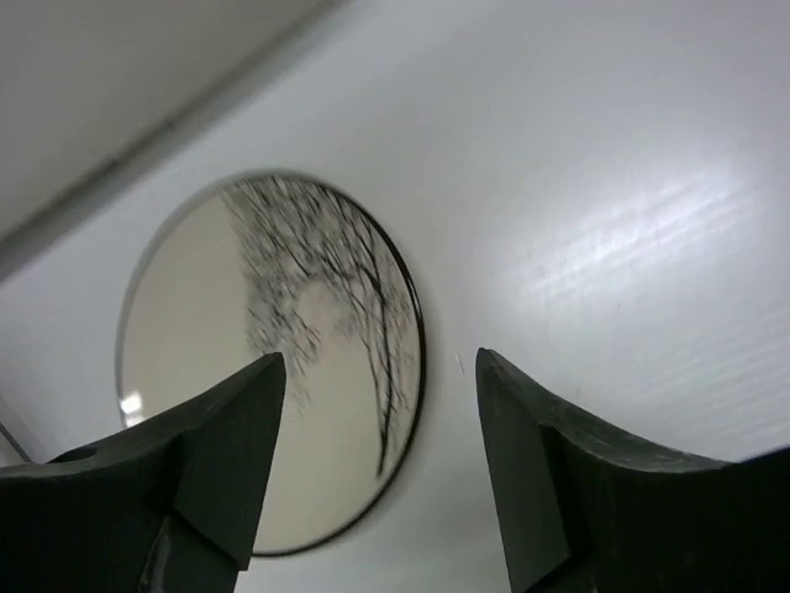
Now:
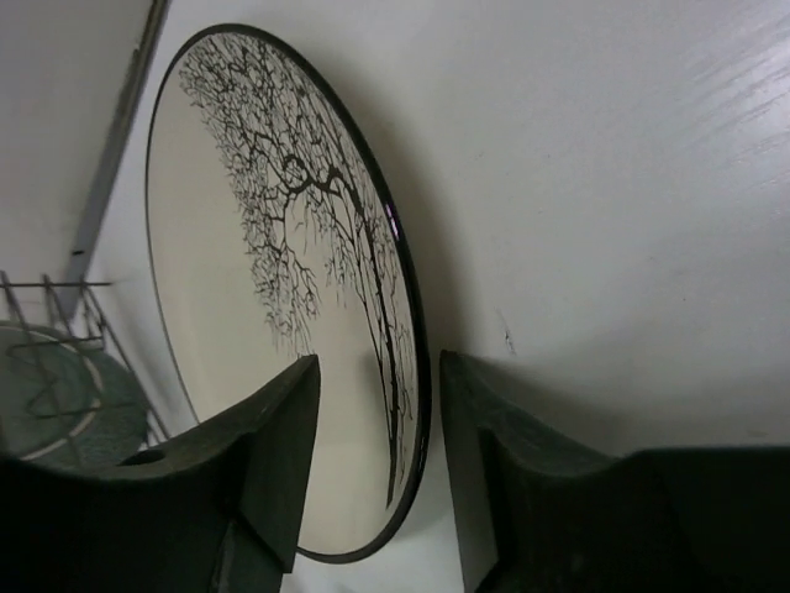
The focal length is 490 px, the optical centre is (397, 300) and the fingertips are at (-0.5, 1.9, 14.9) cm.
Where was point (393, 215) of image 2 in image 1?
[413, 288]
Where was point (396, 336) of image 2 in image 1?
[398, 363]
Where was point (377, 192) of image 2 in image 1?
[402, 274]
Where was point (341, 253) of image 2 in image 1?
[352, 317]
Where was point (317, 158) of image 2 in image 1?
[344, 257]
